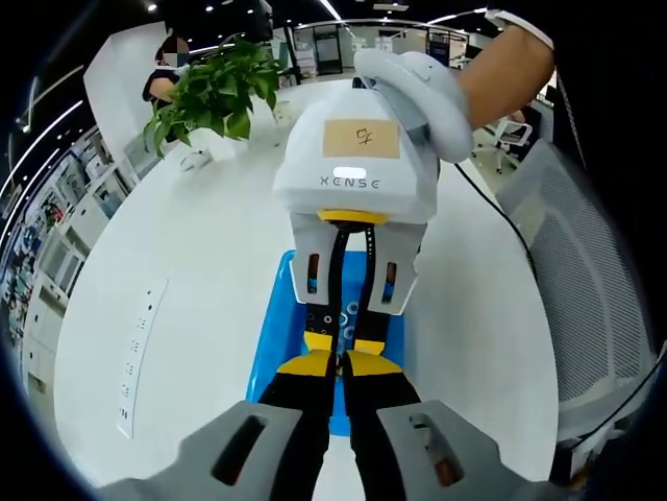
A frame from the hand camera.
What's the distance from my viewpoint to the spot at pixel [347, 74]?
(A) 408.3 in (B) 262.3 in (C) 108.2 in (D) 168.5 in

(D)

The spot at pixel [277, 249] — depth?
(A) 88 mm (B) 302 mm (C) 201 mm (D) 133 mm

(B)

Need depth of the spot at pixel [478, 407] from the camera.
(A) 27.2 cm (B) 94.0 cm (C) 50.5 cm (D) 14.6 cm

(D)

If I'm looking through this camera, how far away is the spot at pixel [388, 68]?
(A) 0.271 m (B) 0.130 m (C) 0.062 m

(C)

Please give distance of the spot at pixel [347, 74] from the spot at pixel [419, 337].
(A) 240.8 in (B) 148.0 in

(A)

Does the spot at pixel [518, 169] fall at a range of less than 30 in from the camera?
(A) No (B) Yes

(B)

